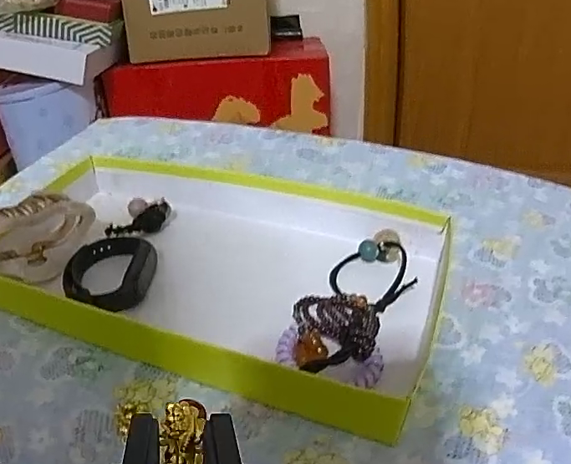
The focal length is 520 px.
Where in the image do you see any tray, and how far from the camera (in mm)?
180,342, 225 mm
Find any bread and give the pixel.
not in frame
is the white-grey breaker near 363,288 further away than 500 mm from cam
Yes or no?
not in the image
